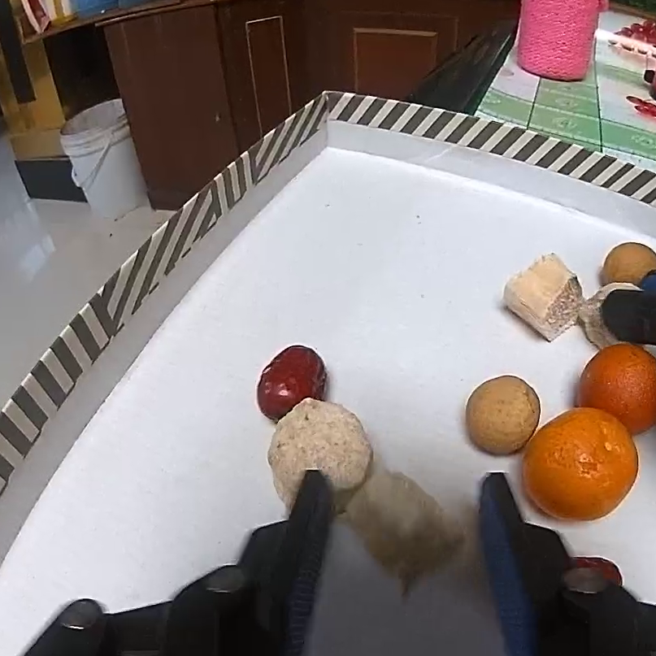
**Comparing the rough beige chunk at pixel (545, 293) with the white bucket at pixel (98, 147), is it an error to call the rough beige chunk the smaller one?**
no

**Once the photo is flipped left to right, which side of the frame holds the rough beige chunk, left or right?**
left

